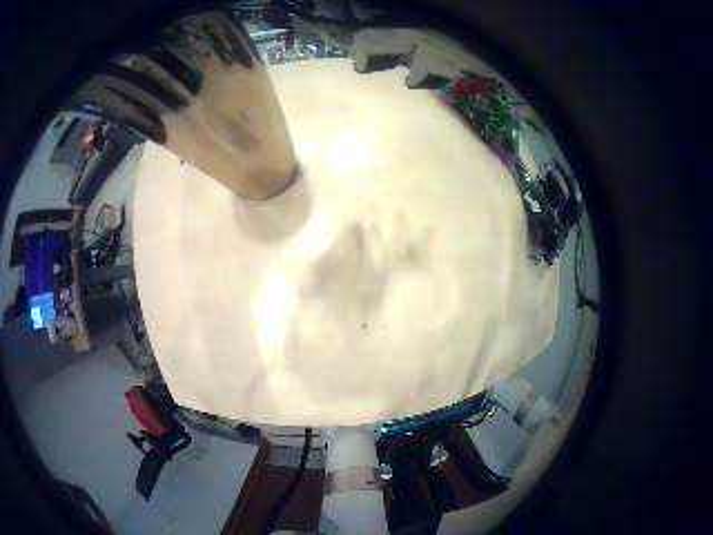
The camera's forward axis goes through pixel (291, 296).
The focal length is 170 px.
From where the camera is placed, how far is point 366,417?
232 millimetres

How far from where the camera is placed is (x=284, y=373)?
24.4 cm

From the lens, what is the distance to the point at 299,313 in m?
0.225

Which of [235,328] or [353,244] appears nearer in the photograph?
[353,244]

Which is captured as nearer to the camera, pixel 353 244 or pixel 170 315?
pixel 353 244

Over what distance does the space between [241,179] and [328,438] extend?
0.423 m

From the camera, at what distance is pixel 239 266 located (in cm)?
22.9

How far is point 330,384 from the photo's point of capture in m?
0.234

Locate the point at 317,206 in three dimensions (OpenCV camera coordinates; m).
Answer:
(0.032, -0.117, 0.198)

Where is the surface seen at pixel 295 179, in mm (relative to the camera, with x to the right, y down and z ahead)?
(3, -158, 196)

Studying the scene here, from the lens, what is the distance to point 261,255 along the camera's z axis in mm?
221

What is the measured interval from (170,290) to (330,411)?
34.9 cm

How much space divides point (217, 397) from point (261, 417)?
3.79 inches

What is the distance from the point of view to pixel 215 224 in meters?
0.225

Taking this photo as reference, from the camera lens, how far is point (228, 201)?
0.711 ft

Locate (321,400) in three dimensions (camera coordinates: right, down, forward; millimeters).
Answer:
(47, 168, 241)

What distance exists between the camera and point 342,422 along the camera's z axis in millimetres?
241

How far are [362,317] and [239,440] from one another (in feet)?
6.581

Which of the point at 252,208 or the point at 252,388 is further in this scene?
the point at 252,388

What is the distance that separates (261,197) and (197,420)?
2.332m

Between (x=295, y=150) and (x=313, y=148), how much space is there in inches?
1.00
